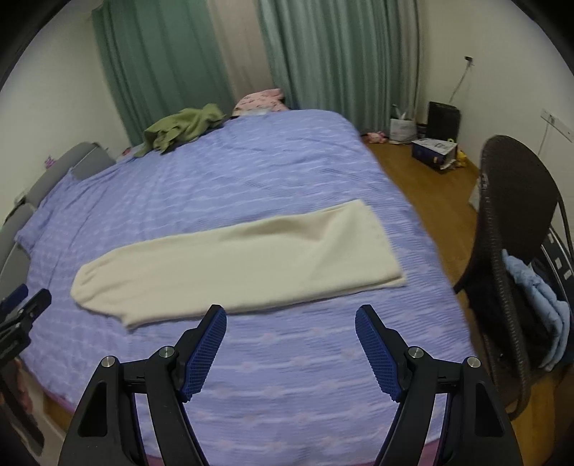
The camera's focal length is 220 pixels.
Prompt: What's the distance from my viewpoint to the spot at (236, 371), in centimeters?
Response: That's 32.5 cm.

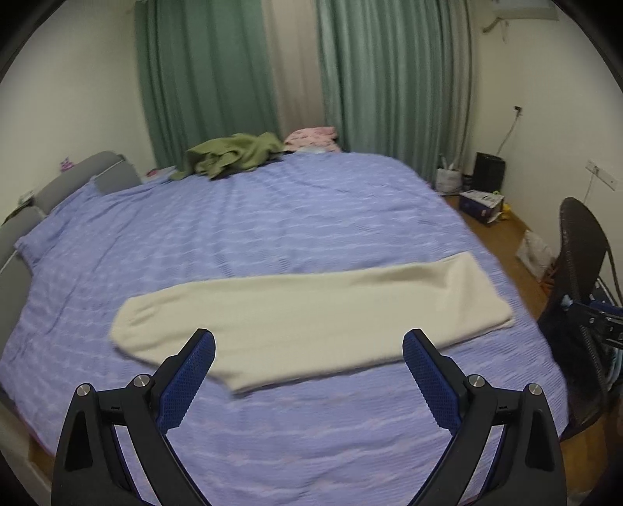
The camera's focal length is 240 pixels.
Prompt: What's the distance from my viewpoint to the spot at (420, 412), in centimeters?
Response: That's 29.9 cm.

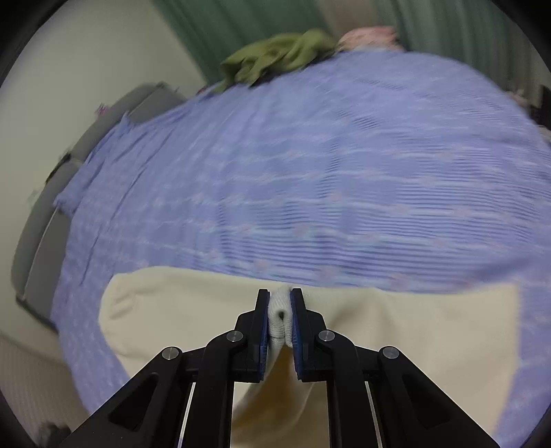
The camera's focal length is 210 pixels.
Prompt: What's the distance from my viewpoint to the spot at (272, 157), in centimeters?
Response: That's 36.7 cm.

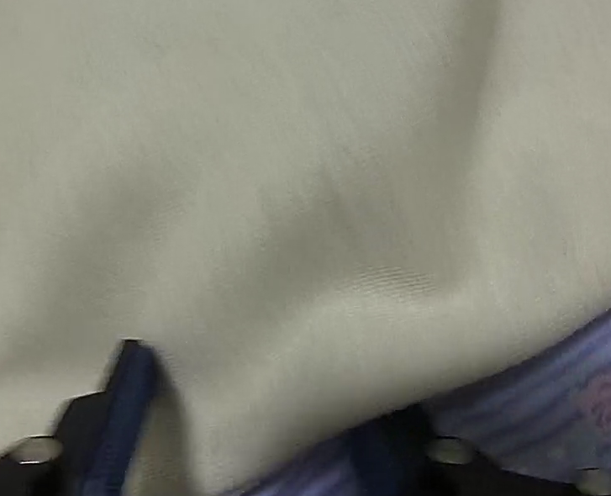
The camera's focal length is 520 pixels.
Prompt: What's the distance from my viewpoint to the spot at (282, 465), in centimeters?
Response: That's 9.6 cm.

